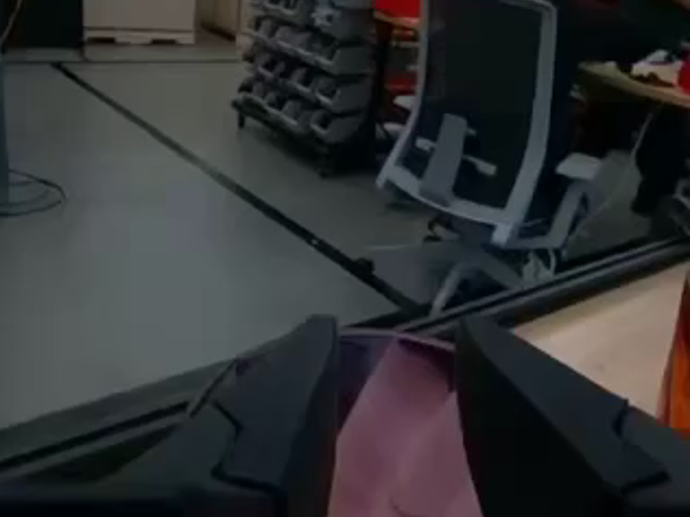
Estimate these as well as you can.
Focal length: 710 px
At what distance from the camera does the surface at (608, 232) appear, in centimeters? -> Around 290.1 cm.
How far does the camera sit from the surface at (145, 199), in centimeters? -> Around 272.8 cm.
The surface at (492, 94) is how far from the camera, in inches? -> Around 62.8 in.
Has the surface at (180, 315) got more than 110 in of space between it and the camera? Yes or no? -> No.
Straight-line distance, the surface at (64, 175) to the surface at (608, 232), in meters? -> Around 2.220 m.
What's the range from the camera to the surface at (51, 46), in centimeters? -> Around 433.9 cm.
